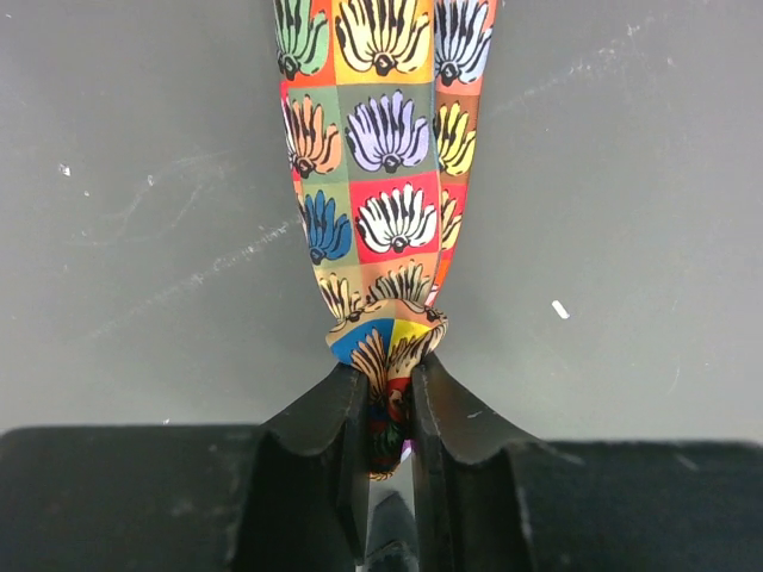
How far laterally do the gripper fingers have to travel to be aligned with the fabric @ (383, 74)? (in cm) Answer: 0.2 to the left
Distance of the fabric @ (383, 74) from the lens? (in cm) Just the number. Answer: 10.0
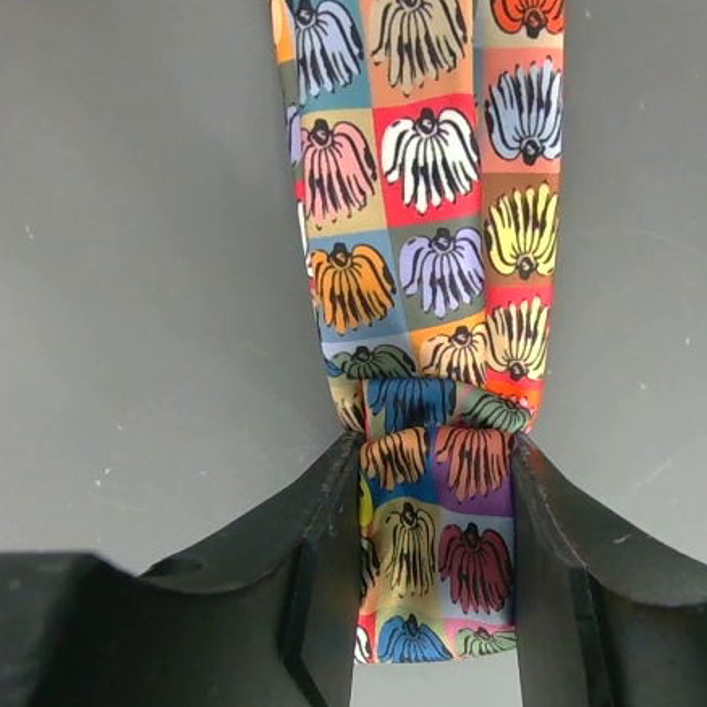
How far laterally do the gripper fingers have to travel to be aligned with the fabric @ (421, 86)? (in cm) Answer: 0.3 to the left
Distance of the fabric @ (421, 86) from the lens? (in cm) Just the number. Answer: 11.7
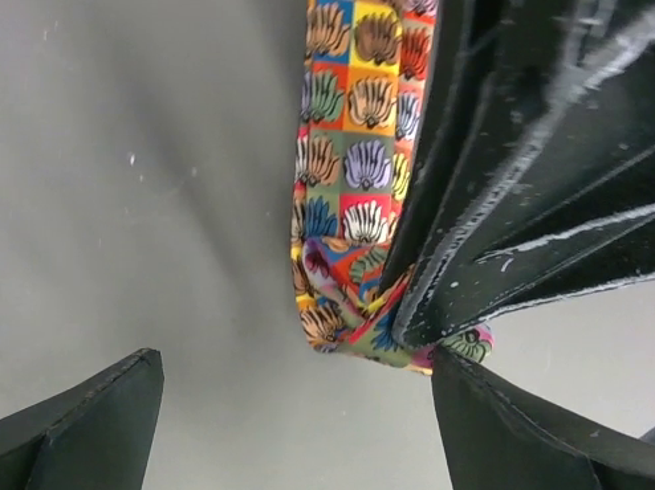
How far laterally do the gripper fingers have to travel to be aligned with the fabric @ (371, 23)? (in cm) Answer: 2.6 to the right
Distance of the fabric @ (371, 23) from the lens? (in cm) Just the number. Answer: 18.0
